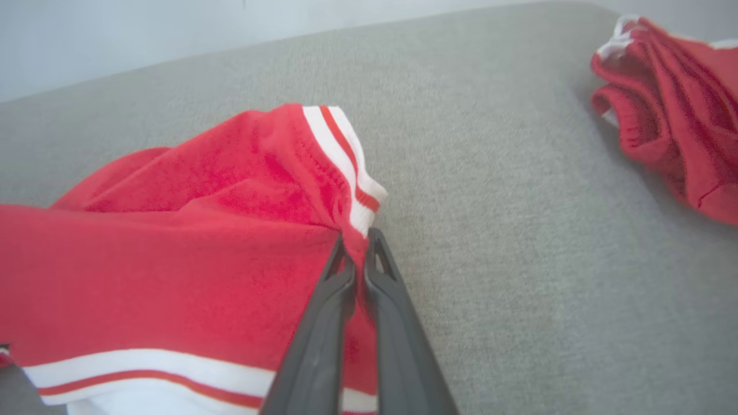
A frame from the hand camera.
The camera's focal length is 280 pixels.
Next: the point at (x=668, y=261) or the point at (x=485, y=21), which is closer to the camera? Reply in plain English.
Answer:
The point at (x=668, y=261) is closer to the camera.
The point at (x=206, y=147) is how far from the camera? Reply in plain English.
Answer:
Somewhere near 16.2 cm.
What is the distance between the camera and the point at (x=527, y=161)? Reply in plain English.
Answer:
Around 18.5 cm.
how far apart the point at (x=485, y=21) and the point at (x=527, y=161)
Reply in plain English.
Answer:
My estimate is 20.9 cm.
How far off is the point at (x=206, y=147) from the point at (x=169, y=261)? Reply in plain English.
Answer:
About 6.7 cm apart.
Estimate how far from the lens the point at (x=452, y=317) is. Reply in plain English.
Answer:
About 14.5 cm.
